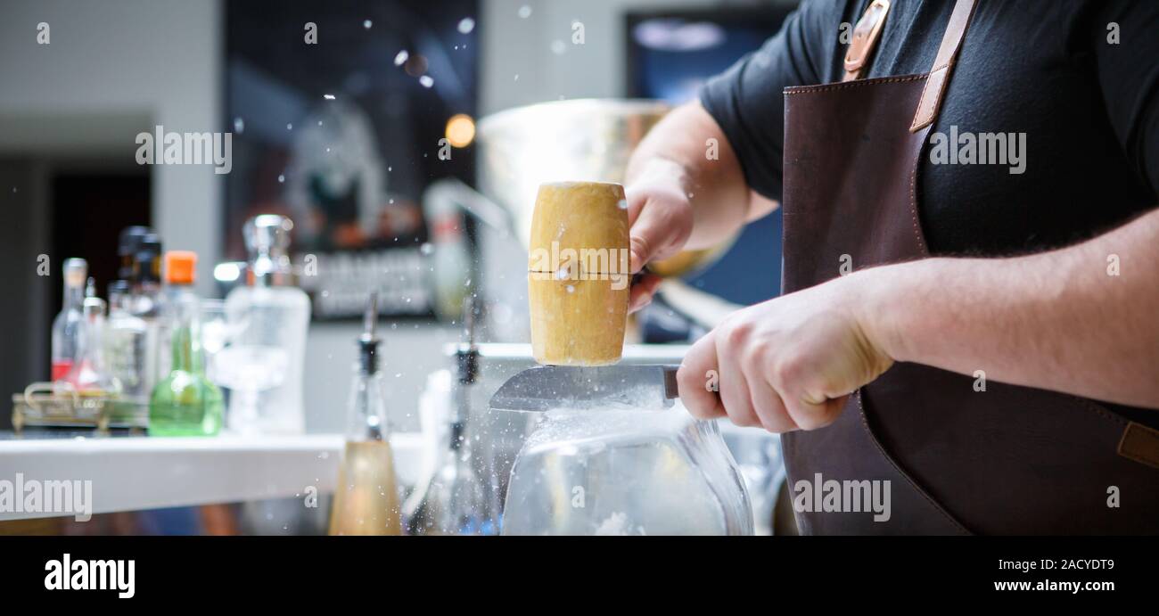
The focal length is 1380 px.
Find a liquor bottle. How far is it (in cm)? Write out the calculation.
Pixel: (367, 450)
Opposite edges: (365, 534), (372, 293)
Apparent size = √((372 - 365)² + (534 - 293)²) = 241 px
Actual size ≈ 21.9 cm
Depth = focal length · actual size / apparent size = 1380 · 21.9 / 241 = 125.4 cm
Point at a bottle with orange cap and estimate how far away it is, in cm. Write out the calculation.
Pixel: (188, 361)
Opposite edges: (181, 250), (185, 436)
Apparent size = √((185 - 181)² + (436 - 250)²) = 186 px
Actual size ≈ 19.8 cm
Depth = focal length · actual size / apparent size = 1380 · 19.8 / 186 = 146.9 cm
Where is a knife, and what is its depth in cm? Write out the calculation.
Pixel: (587, 388)
Opposite edges: (495, 392), (673, 383)
Apparent size = √((673 - 495)² + (392 - 383)²) = 178 px
Actual size ≈ 12.9 cm
Depth = focal length · actual size / apparent size = 1380 · 12.9 / 178 = 100.0 cm
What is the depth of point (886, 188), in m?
0.98
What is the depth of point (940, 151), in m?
0.95
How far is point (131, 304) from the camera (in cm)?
151.5
